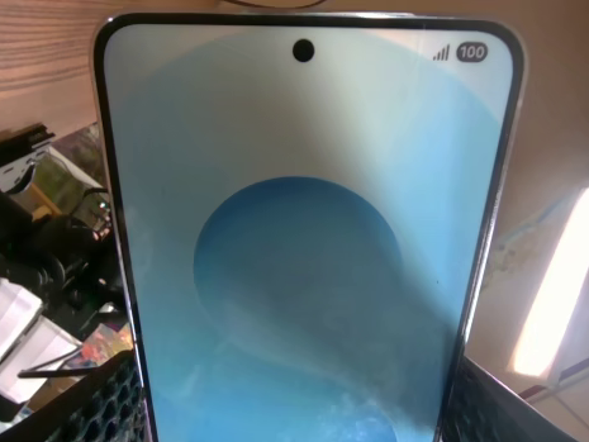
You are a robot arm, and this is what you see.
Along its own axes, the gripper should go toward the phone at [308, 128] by 0.3 cm to the right and 5.7 cm up.
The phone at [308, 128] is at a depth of 6.8 cm.
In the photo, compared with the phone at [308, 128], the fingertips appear lower.
